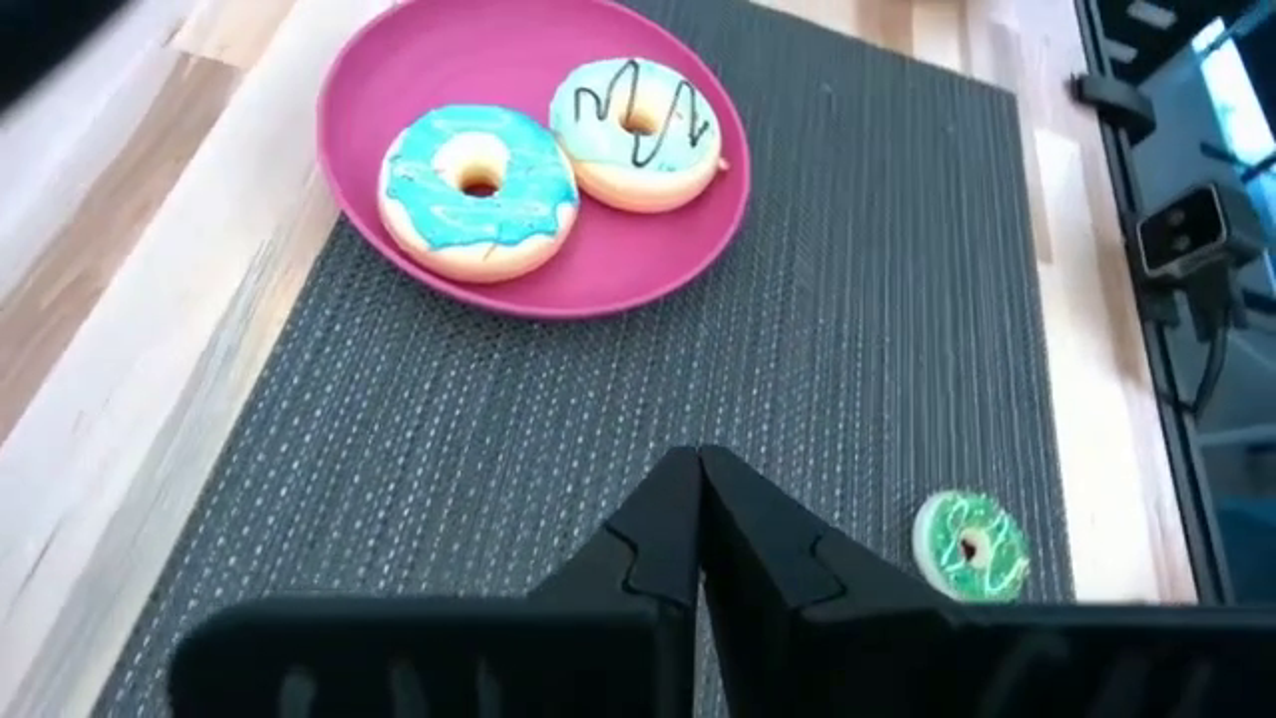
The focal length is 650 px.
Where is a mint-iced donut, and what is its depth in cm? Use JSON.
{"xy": [481, 200], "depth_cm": 26.4}
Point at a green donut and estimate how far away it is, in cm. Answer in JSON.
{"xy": [967, 537], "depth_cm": 27.3}
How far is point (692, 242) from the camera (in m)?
0.30
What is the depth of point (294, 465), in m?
0.24
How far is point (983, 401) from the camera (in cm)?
32.2
